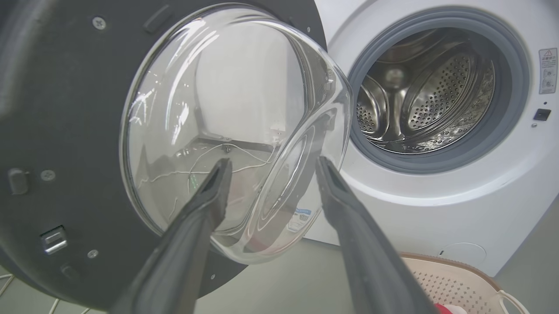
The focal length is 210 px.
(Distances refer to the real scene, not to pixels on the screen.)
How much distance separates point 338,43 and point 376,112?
1.561 ft

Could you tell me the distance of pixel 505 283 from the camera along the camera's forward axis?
1.826ft

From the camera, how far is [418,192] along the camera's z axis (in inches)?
20.47

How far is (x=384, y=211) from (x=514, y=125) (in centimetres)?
32.3

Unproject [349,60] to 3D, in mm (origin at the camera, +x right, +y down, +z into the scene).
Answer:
(148, -185, 440)

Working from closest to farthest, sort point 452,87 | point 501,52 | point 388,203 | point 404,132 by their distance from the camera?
point 501,52
point 388,203
point 452,87
point 404,132

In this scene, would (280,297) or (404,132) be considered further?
(404,132)

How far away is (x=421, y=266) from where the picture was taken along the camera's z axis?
49.7 cm

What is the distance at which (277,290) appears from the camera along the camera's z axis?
578mm

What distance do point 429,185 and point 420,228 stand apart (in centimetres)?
12.5

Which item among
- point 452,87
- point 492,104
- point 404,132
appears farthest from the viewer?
point 404,132

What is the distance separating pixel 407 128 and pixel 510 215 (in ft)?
1.404

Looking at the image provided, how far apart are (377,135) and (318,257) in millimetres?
513

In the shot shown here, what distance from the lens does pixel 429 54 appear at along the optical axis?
2.260 feet

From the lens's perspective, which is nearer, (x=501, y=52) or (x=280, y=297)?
(x=501, y=52)

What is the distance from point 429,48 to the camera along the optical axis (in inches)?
26.66

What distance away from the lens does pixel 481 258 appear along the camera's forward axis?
537 millimetres

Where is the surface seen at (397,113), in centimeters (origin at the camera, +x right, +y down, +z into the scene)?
(45.2, -14.1, 81.0)

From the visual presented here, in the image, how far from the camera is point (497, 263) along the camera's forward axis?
53.1cm

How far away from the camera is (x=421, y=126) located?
0.797 meters

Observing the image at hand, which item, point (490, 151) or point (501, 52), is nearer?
point (501, 52)

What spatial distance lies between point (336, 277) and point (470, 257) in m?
0.357

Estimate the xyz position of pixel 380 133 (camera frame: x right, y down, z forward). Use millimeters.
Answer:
(406, -67, 851)
